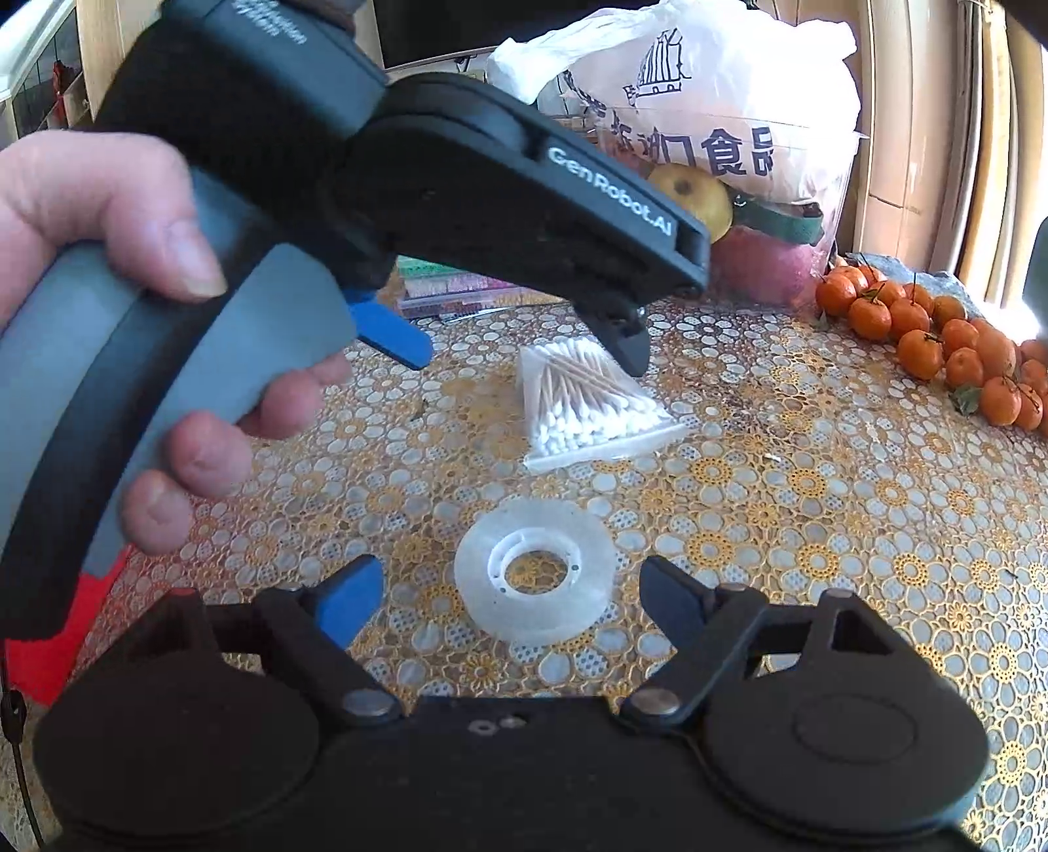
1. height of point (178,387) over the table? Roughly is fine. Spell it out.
Thirteen centimetres
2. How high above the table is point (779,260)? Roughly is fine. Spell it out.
Four centimetres
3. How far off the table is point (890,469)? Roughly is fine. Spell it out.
Zero centimetres
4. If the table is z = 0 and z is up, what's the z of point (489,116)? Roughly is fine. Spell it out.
Sixteen centimetres
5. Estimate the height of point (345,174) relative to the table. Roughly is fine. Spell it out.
Fifteen centimetres
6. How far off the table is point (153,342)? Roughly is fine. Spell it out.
Fourteen centimetres
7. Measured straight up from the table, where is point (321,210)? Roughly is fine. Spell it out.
Fourteen centimetres
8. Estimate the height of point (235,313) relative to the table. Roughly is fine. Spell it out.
Thirteen centimetres
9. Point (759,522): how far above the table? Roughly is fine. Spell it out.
Zero centimetres
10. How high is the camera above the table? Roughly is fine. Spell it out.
Sixteen centimetres
